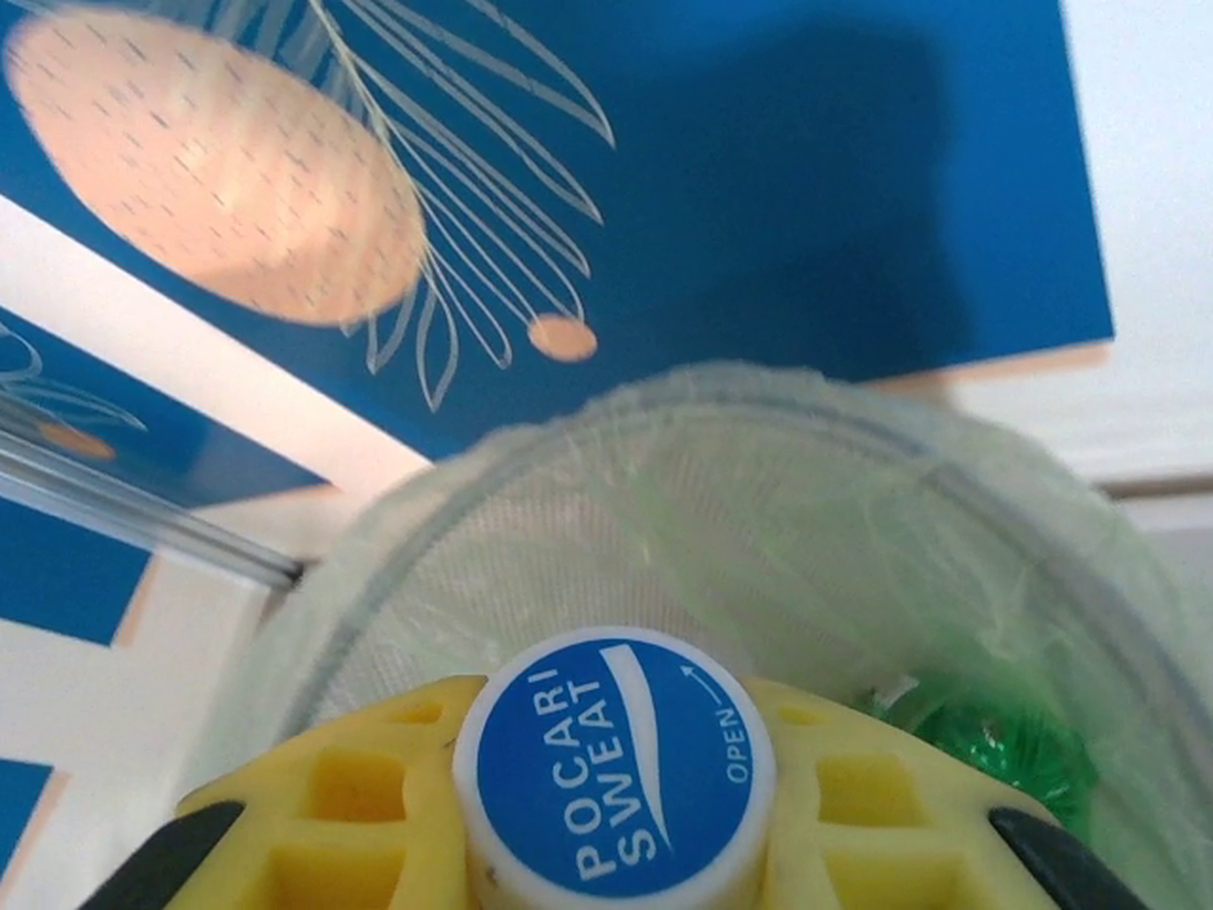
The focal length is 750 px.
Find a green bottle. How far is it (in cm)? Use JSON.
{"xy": [1005, 738], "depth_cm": 24.6}
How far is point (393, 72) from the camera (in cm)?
25.0
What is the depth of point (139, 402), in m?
0.538
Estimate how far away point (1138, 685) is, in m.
0.126
